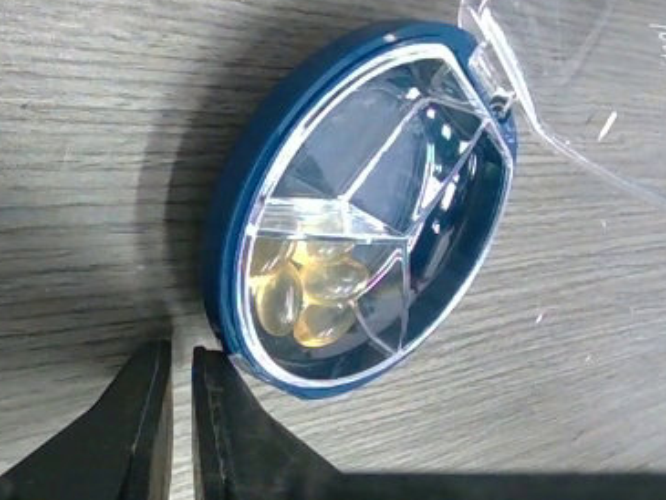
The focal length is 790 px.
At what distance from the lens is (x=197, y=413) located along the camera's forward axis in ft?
0.424

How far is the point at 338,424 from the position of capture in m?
0.201

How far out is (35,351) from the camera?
0.127 meters

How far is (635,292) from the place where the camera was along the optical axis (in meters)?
0.291

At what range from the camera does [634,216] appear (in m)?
0.262

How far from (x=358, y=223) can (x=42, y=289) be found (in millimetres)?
63

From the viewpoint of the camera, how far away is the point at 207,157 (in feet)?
0.446

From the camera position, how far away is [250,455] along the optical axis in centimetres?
9.0

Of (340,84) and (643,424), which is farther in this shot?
(643,424)

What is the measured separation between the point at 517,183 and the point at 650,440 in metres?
0.224

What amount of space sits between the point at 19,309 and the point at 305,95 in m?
0.059

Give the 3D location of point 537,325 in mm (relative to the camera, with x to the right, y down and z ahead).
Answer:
(60, 23, 252)

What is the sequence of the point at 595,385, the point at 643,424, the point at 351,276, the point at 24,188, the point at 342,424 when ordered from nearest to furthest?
the point at 24,188 → the point at 351,276 → the point at 342,424 → the point at 595,385 → the point at 643,424

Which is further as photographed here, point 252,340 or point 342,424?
point 342,424

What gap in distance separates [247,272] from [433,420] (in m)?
0.114

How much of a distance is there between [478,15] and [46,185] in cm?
8.9

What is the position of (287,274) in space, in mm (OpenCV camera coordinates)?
(-9, 5, 150)

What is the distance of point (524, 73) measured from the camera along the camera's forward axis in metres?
0.164

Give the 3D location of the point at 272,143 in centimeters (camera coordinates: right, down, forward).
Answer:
(-1.0, -1.8, 13.1)

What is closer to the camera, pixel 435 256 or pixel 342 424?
pixel 435 256

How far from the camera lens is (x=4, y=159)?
0.109 metres

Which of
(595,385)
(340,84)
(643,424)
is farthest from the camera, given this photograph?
(643,424)

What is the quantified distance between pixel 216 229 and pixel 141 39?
1.38 inches
